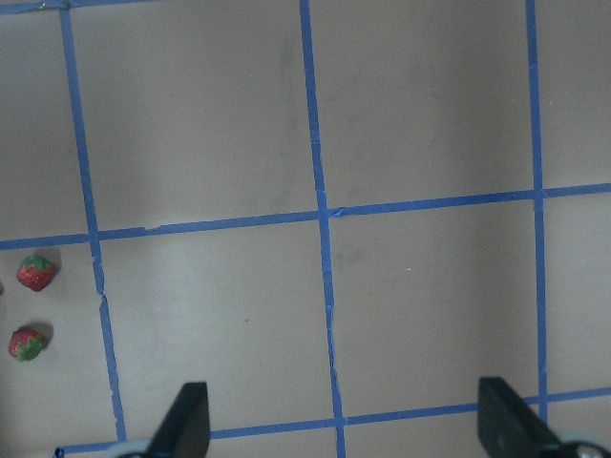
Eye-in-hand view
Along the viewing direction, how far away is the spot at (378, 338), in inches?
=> About 19.5 inches.
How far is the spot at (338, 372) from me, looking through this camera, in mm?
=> About 499 millimetres.
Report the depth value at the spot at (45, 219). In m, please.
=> About 0.463 metres.
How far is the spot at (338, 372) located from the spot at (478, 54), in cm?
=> About 37.3 centimetres.
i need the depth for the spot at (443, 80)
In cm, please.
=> About 46.1 centimetres.
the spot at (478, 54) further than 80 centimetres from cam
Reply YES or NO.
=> NO.
